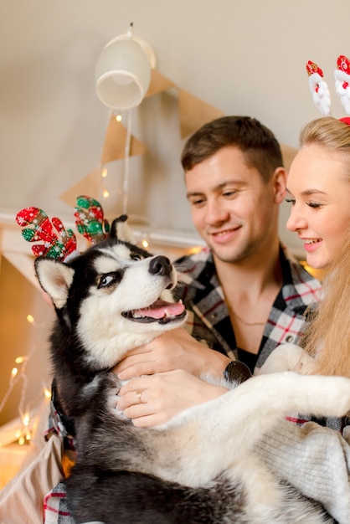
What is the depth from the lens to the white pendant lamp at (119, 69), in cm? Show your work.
Edge pixels: (126, 36), (125, 110)
Actual size across the line of sight ≈ 31.0 cm
Size in the image = √((126 − 125)² + (110 − 36)²) = 74 px
Focal length ≈ 520 px
Depth = focal length × actual size ÷ size in the image = 520 × 31.0 ÷ 74 = 217.8 cm
